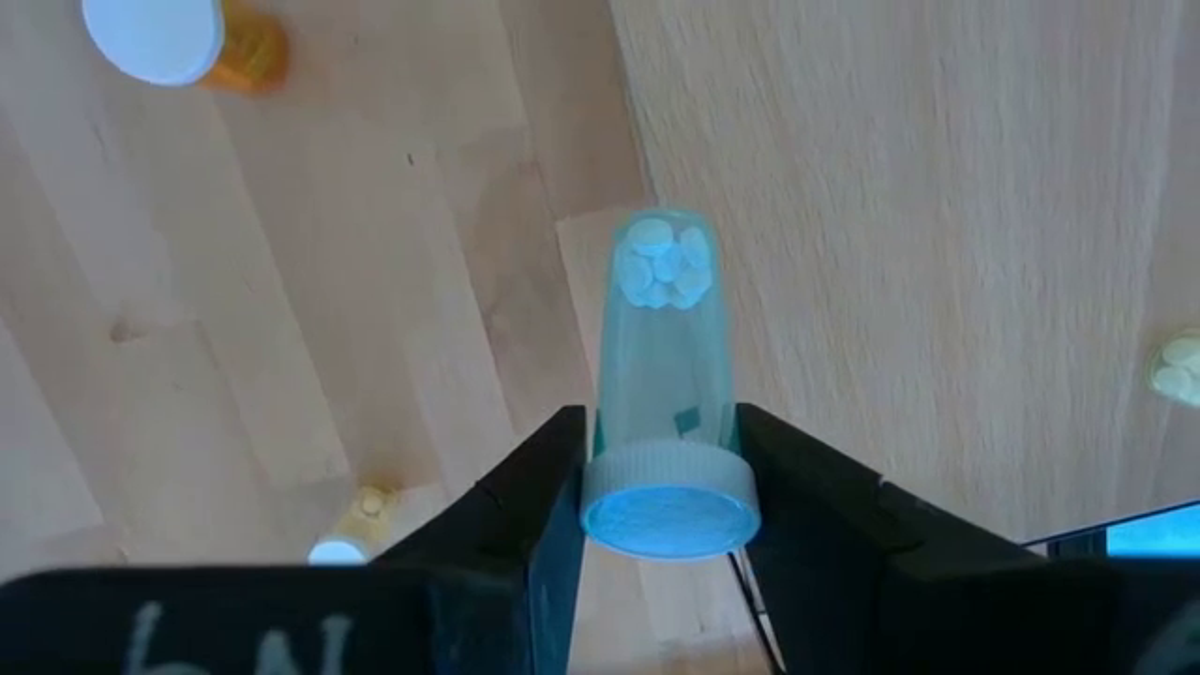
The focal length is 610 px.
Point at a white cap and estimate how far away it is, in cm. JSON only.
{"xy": [160, 36], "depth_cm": 21.8}
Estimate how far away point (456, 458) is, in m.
0.335
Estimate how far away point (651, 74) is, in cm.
15.1
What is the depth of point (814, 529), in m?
0.074
